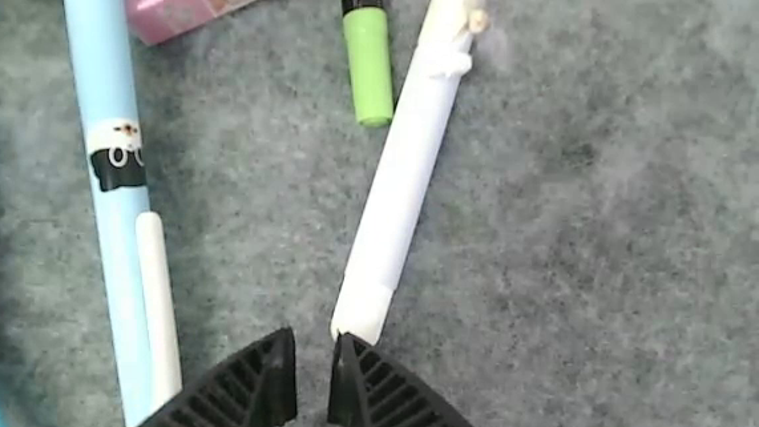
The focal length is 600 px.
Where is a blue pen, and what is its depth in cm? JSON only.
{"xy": [114, 136], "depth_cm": 11.8}
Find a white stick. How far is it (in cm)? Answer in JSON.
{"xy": [407, 190], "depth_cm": 13.3}
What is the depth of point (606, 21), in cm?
15.1
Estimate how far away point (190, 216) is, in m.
0.136
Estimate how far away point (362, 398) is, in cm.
10.3
